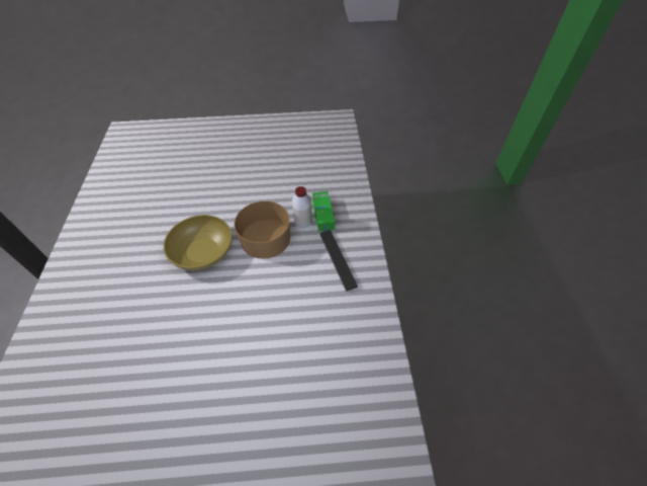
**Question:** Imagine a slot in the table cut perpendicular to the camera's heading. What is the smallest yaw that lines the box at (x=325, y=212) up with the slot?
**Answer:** approximately 81°

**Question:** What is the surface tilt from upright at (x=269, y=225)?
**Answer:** approximately 89°

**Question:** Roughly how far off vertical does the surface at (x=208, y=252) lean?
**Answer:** approximately 89°

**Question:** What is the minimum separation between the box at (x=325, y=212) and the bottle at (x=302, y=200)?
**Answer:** approximately 11 millimetres

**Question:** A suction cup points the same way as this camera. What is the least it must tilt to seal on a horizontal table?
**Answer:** approximately 38°

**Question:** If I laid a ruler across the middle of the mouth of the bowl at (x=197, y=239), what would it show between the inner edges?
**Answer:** approximately 170 millimetres

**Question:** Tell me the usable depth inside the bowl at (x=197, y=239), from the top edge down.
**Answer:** approximately 44 millimetres

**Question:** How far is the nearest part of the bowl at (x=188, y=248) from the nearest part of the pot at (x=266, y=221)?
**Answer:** approximately 14 millimetres

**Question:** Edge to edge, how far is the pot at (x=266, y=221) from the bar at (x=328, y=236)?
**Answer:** approximately 83 millimetres

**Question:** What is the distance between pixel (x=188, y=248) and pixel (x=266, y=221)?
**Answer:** approximately 227 millimetres

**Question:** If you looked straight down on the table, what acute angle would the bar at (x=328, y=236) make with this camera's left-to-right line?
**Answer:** approximately 70°

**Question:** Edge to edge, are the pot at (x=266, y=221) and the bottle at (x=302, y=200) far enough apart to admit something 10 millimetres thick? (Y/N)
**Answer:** Y

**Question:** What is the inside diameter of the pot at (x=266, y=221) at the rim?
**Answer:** approximately 144 millimetres

